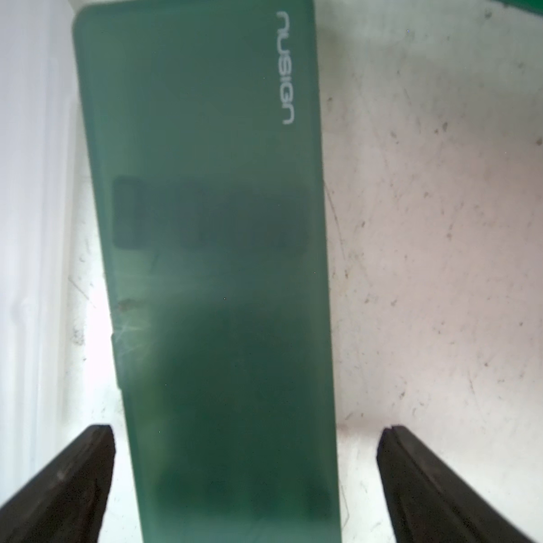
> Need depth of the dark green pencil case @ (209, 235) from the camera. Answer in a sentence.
Along the camera's viewing axis, the dark green pencil case @ (209, 235) is 9.8cm out.
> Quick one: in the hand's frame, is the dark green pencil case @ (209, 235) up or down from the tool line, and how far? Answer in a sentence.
The TCP, moving up or down in the tool frame to center on the dark green pencil case @ (209, 235), needs to go 5.4cm up.
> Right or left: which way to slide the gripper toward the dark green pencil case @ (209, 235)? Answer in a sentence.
Compared with the jaws, the dark green pencil case @ (209, 235) is off to the left.
